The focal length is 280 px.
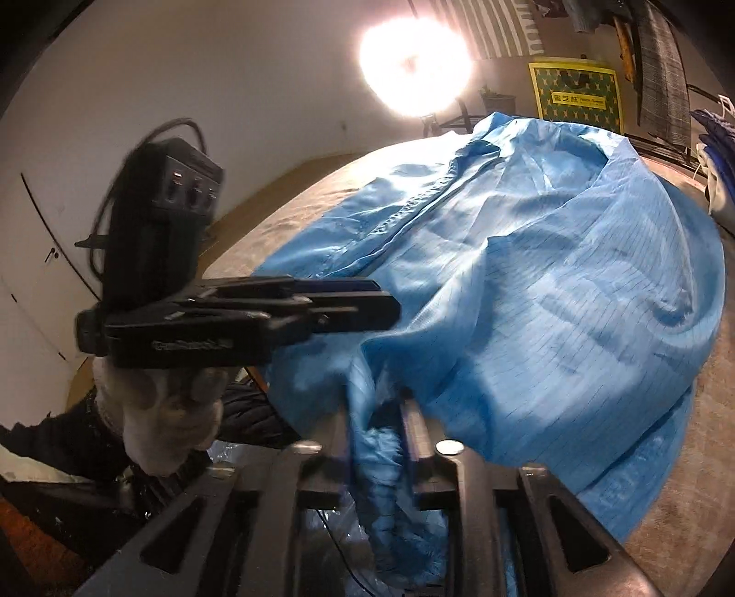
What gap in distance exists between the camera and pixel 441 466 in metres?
0.077

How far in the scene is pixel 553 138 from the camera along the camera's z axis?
0.317m

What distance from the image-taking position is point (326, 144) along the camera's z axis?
226.3 cm

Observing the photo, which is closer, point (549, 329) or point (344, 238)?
point (549, 329)

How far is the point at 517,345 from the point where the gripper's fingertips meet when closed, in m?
0.082

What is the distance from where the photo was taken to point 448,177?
0.332 meters

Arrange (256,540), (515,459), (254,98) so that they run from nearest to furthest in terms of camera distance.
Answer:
(256,540) < (515,459) < (254,98)

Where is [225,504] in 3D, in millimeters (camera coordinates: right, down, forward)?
(-38, 49, 56)

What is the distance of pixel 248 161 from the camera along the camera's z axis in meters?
2.182

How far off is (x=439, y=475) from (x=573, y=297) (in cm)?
14.0

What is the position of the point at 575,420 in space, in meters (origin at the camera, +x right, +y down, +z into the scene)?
(0.095, 0.047, 0.098)

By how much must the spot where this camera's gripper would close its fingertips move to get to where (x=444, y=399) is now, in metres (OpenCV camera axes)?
(0.038, 0.004, 0.008)

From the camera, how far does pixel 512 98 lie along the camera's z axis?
30.45 inches

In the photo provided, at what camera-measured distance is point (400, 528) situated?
0.090m

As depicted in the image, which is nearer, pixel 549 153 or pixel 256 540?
pixel 256 540

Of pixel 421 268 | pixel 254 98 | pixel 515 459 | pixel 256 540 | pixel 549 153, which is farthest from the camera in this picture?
pixel 254 98

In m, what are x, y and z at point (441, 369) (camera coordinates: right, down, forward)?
(0.037, 0.026, 0.141)

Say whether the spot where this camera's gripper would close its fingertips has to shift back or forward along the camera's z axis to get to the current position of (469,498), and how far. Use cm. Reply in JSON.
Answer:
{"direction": "back", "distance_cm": 7.0}

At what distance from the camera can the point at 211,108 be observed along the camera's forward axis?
5.474 ft

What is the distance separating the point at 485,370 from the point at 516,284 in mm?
70

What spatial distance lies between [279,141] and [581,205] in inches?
109.89

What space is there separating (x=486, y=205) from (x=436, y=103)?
62.6 cm

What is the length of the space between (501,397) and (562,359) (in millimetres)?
40

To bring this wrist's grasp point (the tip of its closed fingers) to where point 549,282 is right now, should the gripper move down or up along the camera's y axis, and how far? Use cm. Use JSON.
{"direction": "up", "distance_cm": 6.1}

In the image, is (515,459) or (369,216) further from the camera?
(369,216)

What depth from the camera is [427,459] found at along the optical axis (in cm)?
7.9

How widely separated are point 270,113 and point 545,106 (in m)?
2.390
